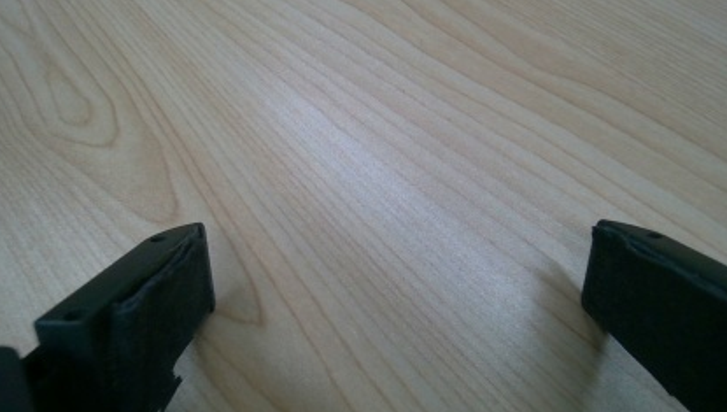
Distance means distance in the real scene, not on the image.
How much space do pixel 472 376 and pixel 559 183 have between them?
0.06m

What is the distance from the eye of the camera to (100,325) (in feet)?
0.18

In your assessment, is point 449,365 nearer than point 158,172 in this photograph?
Yes

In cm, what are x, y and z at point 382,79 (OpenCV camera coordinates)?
(0.7, -4.3, 13.1)

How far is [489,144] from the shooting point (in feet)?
0.39

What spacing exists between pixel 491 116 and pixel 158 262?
0.345 feet

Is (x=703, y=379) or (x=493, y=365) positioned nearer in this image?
(x=703, y=379)

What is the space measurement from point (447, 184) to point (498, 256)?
25 mm

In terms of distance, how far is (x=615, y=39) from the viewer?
14.2 cm

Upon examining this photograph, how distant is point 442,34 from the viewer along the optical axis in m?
0.14

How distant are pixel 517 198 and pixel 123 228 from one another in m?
0.11

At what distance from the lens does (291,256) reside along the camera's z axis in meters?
0.10

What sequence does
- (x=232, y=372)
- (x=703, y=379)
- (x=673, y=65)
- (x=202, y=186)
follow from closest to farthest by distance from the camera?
1. (x=703, y=379)
2. (x=232, y=372)
3. (x=202, y=186)
4. (x=673, y=65)

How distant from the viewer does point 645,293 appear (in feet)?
0.23

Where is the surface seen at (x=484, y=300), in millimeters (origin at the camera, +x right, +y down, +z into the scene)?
(31, 24, 98)

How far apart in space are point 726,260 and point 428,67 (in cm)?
10.4

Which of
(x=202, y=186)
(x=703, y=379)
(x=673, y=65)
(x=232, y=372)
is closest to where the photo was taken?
(x=703, y=379)

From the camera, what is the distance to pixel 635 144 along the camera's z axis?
12.1cm

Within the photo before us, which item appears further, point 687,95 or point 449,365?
point 687,95

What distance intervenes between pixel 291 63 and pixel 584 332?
0.12 m

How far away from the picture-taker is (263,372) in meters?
0.09

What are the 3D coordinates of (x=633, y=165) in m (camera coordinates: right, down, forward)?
(0.083, -0.012, 0.117)

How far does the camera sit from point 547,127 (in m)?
0.12
